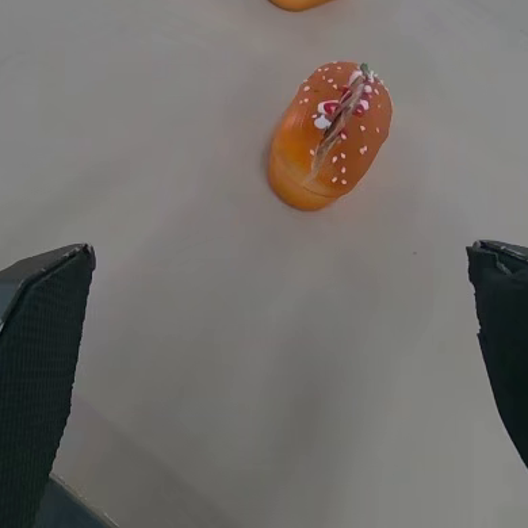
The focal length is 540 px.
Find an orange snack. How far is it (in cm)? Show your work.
Position in the image: (333, 129)
Endpoints: (288, 204), (369, 67)
Apparent size = sqrt((369 - 288)^2 + (204 - 67)^2) = 159 px
True size ≈ 7.2 cm
Distance from the camera = focal length * true size / apparent size = 540 * 7.2 / 159 = 24.5 cm
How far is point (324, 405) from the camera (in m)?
0.18
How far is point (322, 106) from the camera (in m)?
0.23
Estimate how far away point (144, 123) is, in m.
0.24
